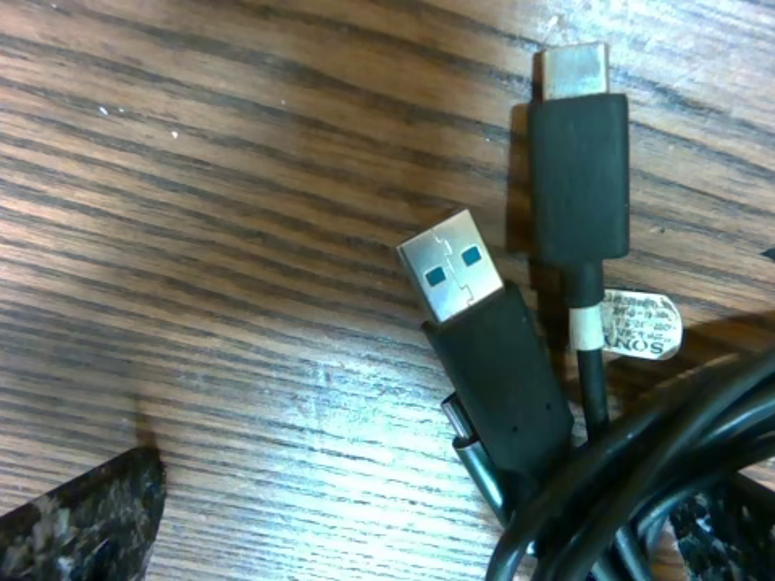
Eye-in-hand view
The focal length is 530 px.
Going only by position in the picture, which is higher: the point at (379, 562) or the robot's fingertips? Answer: the robot's fingertips
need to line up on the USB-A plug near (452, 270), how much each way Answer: 0.6 cm right, 4.1 cm up
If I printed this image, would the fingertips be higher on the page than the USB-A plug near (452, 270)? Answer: no
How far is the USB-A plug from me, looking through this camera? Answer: 7.6 cm
